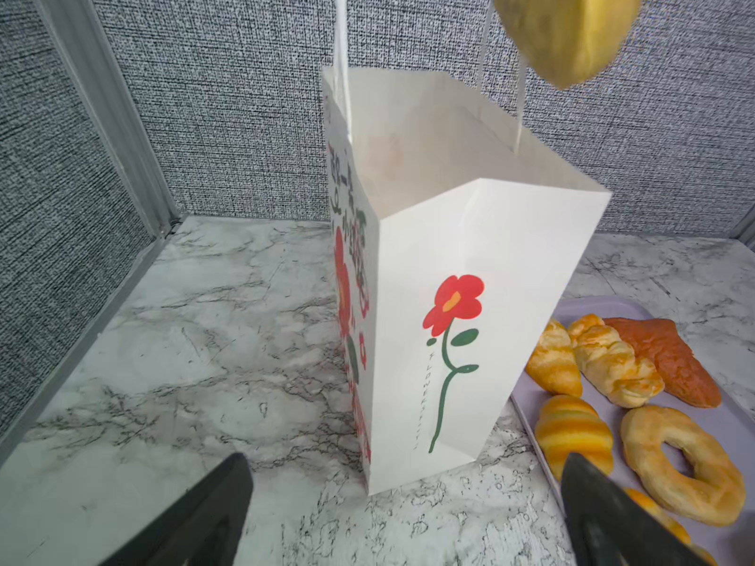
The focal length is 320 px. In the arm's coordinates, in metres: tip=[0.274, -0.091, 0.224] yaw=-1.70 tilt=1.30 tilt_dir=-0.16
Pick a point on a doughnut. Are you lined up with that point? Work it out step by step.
Doughnut: pixel (705, 498)
Where the gripper would land if lowered vertically: below the image
Error right in the image ≈ 0.294 m
Error up in the image ≈ 0.052 m
Image right, in the arm's axes = (cos(yaw), sin(yaw)) = (cos(-1.70), sin(-1.70)) = (-0.129, -0.992)
Image up, in the arm's axes = (-sin(yaw), cos(yaw)) = (0.992, -0.129)
Move = error right × image right + error up × image up = 0.294 × (-0.129, -0.992) + 0.052 × (0.992, -0.129) = (0.014, -0.298) m
Goal = tip + move = (0.274, -0.091) + (0.014, -0.298) = (0.288, -0.389) m
Length of the move = √(0.014² + (-0.298)²) = 0.298 m
Lined up (within 0.02 m)? 0.298 ≥ 0.02, so no
